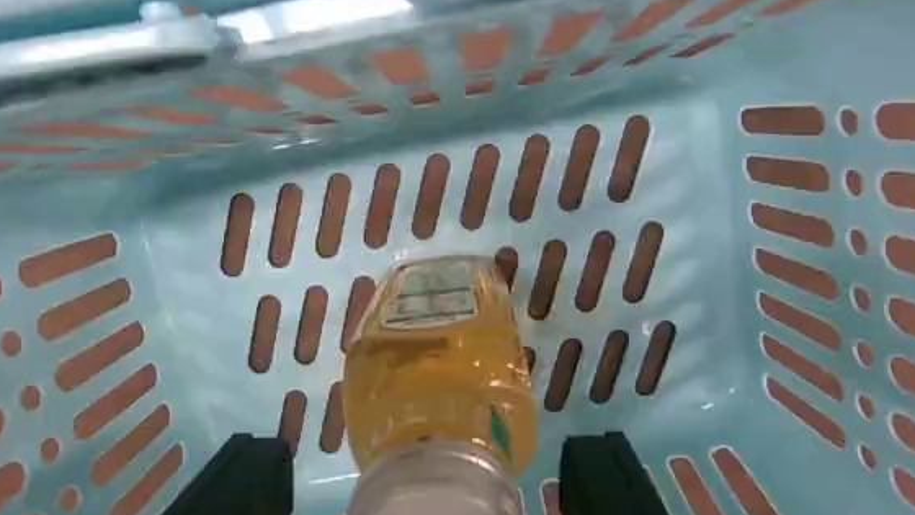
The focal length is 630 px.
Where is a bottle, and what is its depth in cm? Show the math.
Pixel: (441, 409)
Edge pixels: (349, 447), (536, 443)
Size in the image = √((536 - 349)² + (447 - 443)²) = 187 px
Physical size ≈ 5.3 cm
Distance = focal length × physical size / size in the image = 630 × 5.3 / 187 = 17.9 cm
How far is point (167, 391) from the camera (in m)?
0.276
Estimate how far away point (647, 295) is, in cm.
28.7
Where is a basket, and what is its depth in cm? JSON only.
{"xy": [700, 110], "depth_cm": 26.6}
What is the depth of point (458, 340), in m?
0.192
